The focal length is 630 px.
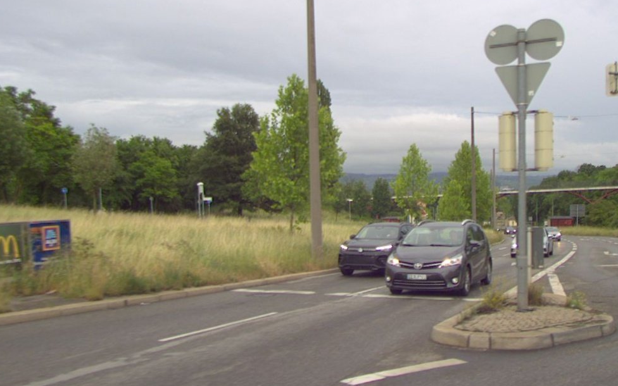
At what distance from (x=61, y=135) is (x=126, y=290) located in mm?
52199

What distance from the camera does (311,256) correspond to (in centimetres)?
2097

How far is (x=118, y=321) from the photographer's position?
992 centimetres

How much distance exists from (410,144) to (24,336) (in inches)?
1671

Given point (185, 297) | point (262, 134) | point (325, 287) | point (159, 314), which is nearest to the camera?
point (159, 314)

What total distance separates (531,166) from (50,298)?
8442 millimetres

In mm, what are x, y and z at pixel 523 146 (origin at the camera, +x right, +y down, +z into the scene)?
(3292, -683, 9553)

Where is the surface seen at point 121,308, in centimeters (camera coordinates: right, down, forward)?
(-342, 204, 1148)

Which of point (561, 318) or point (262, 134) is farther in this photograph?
point (262, 134)

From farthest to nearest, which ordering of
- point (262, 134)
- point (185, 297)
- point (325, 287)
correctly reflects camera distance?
point (262, 134) > point (325, 287) > point (185, 297)

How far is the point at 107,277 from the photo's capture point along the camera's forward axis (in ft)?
41.3

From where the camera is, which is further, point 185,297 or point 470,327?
point 185,297

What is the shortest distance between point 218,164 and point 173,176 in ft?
19.7

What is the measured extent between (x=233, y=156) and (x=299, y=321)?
69135 mm

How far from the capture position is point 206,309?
1136cm

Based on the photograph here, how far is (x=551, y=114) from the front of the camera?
9.41 metres

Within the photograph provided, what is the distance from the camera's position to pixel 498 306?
957 centimetres

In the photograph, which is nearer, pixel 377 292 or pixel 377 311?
pixel 377 311

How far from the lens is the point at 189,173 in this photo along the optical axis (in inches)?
3171

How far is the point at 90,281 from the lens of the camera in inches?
483

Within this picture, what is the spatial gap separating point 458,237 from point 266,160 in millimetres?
15359

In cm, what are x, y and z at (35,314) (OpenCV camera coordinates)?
(-455, 196, 1057)

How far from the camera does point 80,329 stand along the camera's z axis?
9155 mm
